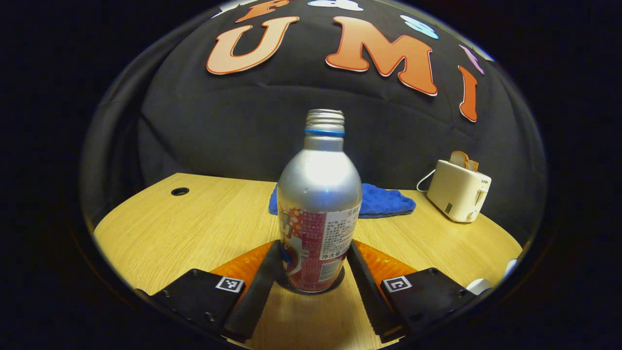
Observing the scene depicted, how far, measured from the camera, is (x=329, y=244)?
9.7 cm

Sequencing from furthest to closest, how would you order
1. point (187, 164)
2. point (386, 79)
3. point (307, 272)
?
1. point (187, 164)
2. point (386, 79)
3. point (307, 272)

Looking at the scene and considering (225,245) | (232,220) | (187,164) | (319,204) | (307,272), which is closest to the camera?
(319,204)

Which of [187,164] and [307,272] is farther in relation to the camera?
[187,164]

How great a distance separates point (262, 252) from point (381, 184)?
444 millimetres

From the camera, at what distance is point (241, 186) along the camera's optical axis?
0.399 m

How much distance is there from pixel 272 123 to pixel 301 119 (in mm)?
77

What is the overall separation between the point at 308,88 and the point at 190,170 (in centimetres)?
47.8

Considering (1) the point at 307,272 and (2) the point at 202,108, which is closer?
(1) the point at 307,272

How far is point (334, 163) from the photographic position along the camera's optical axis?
0.092m

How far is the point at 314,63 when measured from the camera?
0.990 feet

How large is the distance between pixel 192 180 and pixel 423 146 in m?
0.759

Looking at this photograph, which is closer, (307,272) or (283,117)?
(307,272)

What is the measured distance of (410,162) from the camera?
431 mm

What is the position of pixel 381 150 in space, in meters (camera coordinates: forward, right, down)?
(0.409, 0.204, -0.089)

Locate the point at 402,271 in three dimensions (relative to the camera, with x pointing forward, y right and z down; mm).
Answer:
(74, 62, 73)

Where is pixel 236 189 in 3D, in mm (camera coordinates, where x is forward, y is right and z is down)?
(377, -195, 37)

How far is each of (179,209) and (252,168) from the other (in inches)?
9.63

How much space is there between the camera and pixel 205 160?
0.407m

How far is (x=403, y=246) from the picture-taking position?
191 millimetres

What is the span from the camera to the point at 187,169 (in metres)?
0.417

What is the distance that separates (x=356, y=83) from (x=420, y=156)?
0.333 m

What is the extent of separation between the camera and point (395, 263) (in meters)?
0.085
